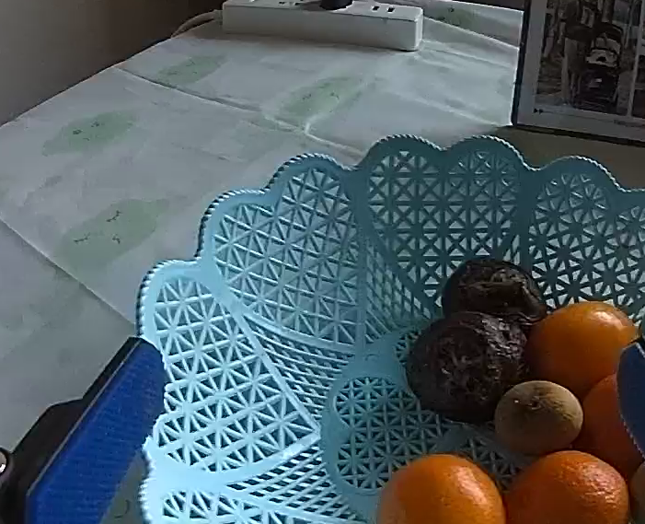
Q1. What depth does the camera see the surface at (270, 450) at? In centimetres, please.
A1. 18.3 centimetres

Q2. Which of the surface at (104, 489) and the surface at (305, 204) is at the greater distance from the camera?
A2. The surface at (305, 204)

Q3. What's the camera depth reading for the surface at (28, 53)? In centimetres, please.
A3. 63.7 centimetres

Q4. How far is the surface at (114, 313) from me, looking through this camera? In centimetres, please.
A4. 24.2 centimetres

Q5. What's the camera depth reading for the surface at (445, 500)? In centimetres, please.
A5. 14.0 centimetres

Q6. How far off is the surface at (279, 124) from whoever took this picture? In centimetres, please.
A6. 36.5 centimetres

Q7. Let me check the distance from the surface at (114, 313) to the surface at (305, 204). In centimetres, please.
A7. 9.9 centimetres

